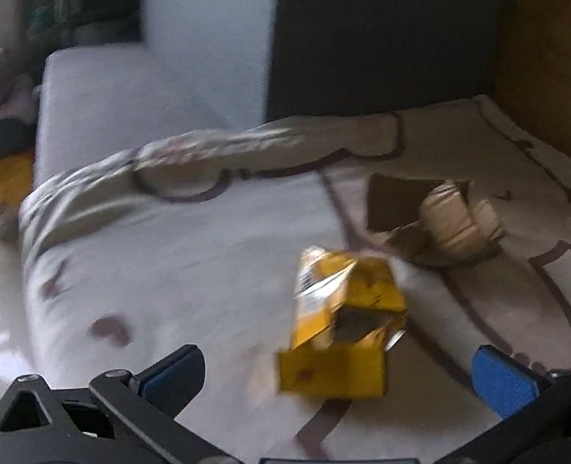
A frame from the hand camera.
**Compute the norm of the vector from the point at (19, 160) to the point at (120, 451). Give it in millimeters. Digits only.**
1195

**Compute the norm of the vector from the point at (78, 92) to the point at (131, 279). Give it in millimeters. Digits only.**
481

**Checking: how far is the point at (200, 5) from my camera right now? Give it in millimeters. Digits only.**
471

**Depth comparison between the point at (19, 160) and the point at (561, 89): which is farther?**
point at (19, 160)

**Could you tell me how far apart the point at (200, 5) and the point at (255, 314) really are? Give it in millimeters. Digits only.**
431

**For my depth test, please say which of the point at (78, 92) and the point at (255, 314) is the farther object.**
point at (78, 92)

